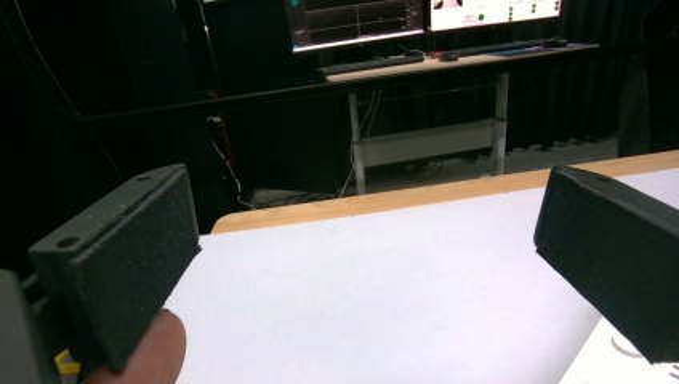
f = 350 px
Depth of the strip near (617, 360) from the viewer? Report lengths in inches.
7.5 inches.
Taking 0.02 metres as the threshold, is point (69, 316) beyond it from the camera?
Yes.
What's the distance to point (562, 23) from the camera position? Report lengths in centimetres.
193.8 centimetres.
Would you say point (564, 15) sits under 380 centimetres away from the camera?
Yes.
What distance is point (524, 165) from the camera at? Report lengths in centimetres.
217.4 centimetres.
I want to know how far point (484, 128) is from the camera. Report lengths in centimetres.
189.6 centimetres.
